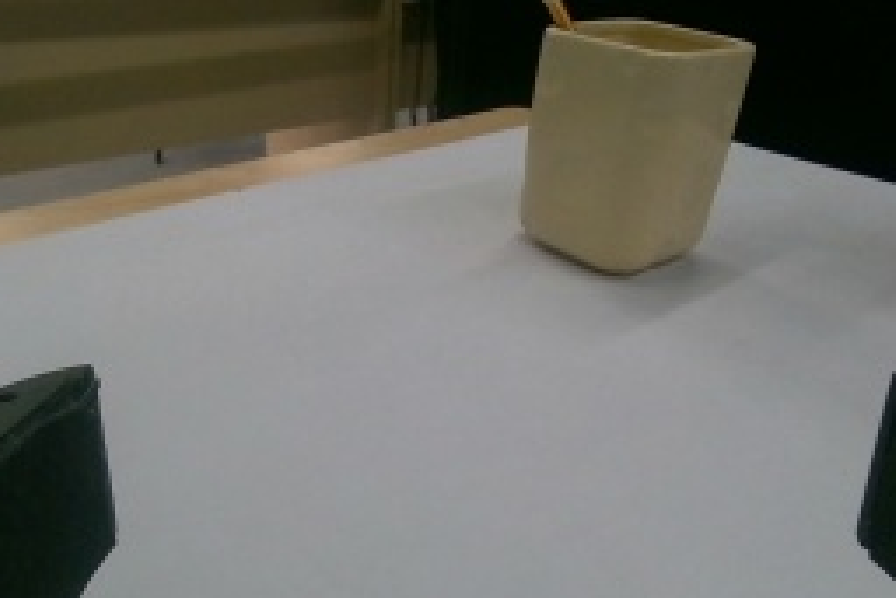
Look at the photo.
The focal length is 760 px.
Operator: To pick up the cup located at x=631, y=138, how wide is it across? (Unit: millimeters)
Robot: Roughly 99mm.
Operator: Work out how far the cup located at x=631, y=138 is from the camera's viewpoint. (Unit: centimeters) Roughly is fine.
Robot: Somewhere near 35cm.
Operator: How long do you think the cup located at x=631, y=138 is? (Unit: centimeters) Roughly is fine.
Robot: I'd guess 14cm.
